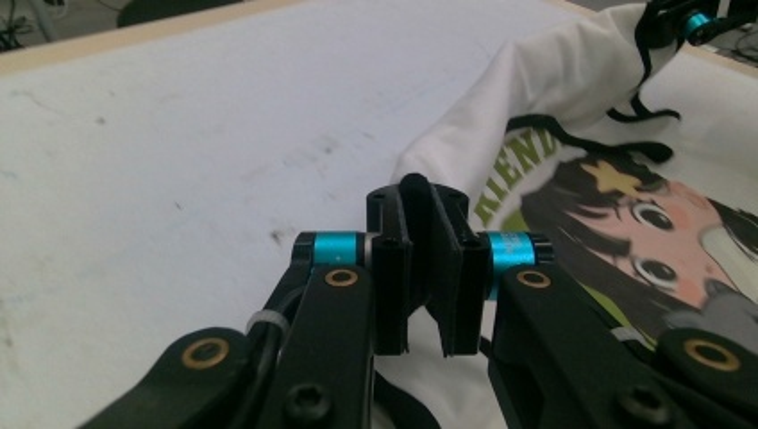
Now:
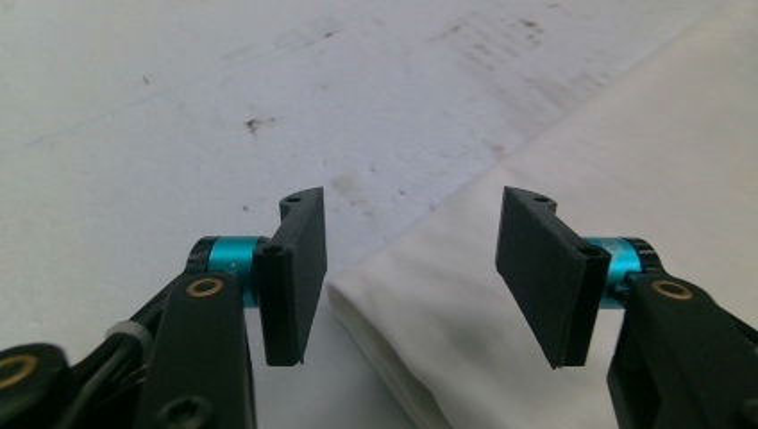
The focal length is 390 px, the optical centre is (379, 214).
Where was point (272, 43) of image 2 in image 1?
[282, 163]
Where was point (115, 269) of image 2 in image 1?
hidden
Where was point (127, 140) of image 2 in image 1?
[169, 261]
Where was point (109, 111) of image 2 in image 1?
[150, 237]
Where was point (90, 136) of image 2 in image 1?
[135, 261]
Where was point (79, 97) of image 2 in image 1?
[121, 226]
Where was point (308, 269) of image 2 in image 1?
on the gripper
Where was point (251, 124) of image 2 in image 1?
[275, 236]
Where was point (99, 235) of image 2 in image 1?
[155, 352]
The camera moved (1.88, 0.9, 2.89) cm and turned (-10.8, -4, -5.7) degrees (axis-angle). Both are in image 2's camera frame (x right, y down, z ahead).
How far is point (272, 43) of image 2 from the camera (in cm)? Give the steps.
Same point in image 1: (282, 163)
Lens distortion: small
Without the rotation = (282, 163) rotated by (10.8, 4, 5.7) degrees = (316, 78)
Shift in x = 316 - 272 = 44 px
Pixels from centre = 316 - 379 = -63 px
Depth = (focal length * move right - pixels from centre * move ahead) / shift = (390 * 1.88 - (-63) * 2.89) / 44 = (733.2 - (-182.07)) / 44 = 915.27 / 44 = 20.8 cm
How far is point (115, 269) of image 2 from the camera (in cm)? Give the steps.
Same point in image 1: hidden, so can't triangulate
Depth by eye: about 13.5 cm
